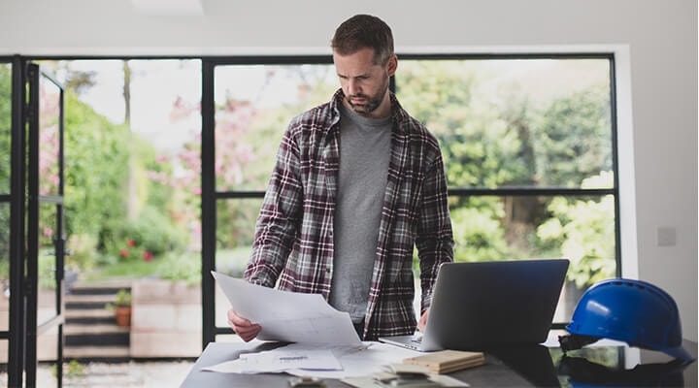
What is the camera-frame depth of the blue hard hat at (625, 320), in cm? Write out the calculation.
Edge pixels: (560, 345), (692, 356)
True size across the line of sight ≈ 25.9 cm
Apparent size = sqrt((692 - 560)^2 + (356 - 345)^2) = 132 px
Focal length ≈ 740 px
Distance from the camera = focal length * true size / apparent size = 740 * 25.9 / 132 = 145.2 cm
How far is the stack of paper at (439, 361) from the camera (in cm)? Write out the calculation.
Edge pixels: (403, 363), (484, 354)
True size across the line of sight ≈ 15.4 cm
Apparent size = sqrt((484 - 403)^2 + (363 - 354)^2) = 81 px
Distance from the camera = focal length * true size / apparent size = 740 * 15.4 / 81 = 140.7 cm
